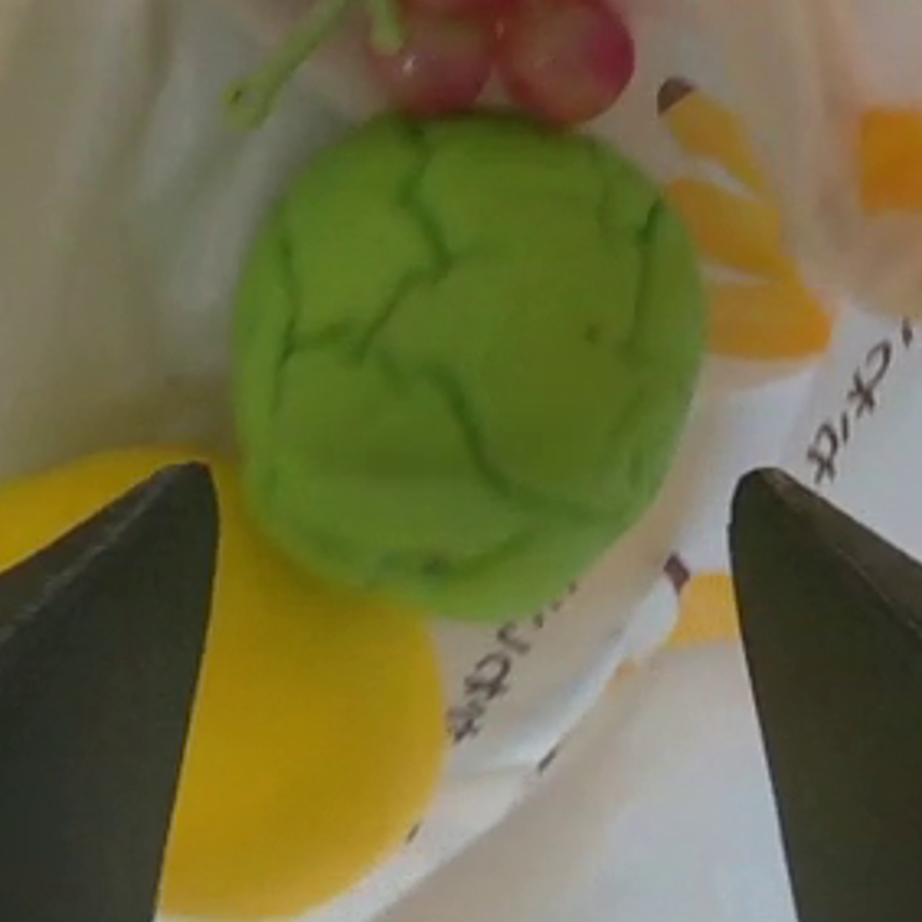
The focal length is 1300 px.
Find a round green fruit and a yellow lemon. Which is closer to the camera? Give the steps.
Round green fruit: at (469, 358), depth ≈ 17.2 cm
Yellow lemon: at (315, 734), depth ≈ 19.6 cm
Depths: 17.2 < 19.6
Answer: round green fruit
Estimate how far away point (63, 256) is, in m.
0.202
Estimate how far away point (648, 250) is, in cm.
18.3
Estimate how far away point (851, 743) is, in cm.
10.4
